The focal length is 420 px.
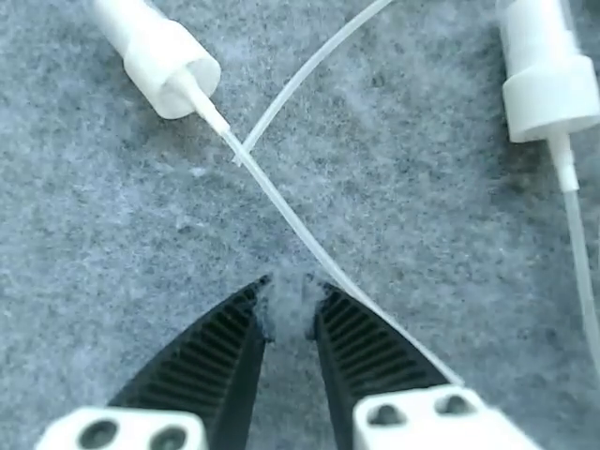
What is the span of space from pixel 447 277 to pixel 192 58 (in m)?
0.10

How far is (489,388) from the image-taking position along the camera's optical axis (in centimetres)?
12.7

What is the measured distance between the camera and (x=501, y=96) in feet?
0.42

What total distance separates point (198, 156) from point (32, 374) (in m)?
0.09

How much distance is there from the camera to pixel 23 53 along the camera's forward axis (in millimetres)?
140

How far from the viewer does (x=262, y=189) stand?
133 millimetres

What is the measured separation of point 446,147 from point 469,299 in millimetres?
46

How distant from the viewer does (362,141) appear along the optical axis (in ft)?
0.43

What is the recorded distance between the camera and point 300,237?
0.432ft

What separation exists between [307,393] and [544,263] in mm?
81

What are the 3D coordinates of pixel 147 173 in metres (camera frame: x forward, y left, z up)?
(0.136, 0.049, 0.016)

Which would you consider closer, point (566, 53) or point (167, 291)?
point (566, 53)

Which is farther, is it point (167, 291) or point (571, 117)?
point (167, 291)

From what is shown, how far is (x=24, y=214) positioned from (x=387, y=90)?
12.3cm

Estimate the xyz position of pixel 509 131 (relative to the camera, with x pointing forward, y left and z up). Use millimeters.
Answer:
(124, -61, 27)

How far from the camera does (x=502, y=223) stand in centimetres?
12.8

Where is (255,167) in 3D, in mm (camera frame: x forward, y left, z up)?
(133, 14, 18)

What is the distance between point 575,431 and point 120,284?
14.5cm

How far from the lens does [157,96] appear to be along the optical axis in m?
0.12

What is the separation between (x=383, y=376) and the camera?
86 mm
